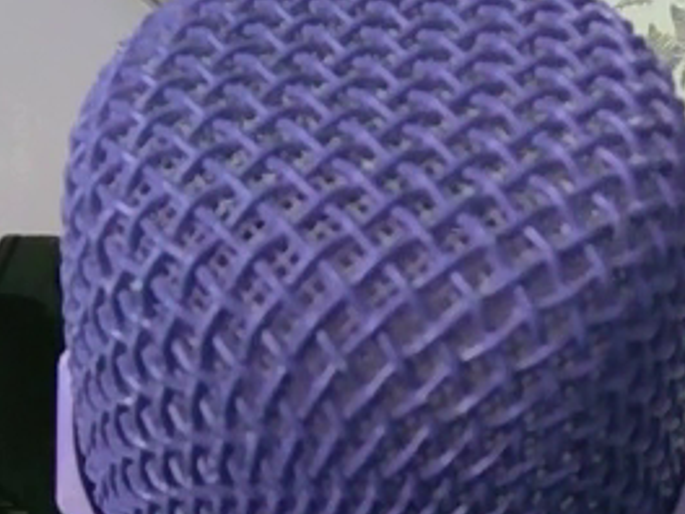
Of the surface at (50, 136) and the surface at (377, 471), the one sitting further away is the surface at (50, 136).
The surface at (211, 452) is at a depth of 6.9 cm.
The real-world distance between the surface at (141, 216) and the surface at (118, 346) is approximately 0.9 cm.
Seen from the camera, the surface at (141, 216) lies at a depth of 6.8 cm.
The estimated distance from the surface at (50, 136) to the surface at (377, 471) is 95.3 cm.
The Euclidean distance from the surface at (323, 305) to the surface at (211, 452) measures 1.3 cm.
The distance between the lens and the surface at (118, 346) is 7.1 cm.
The estimated depth of the surface at (323, 305) from the camera is 6.3 cm.
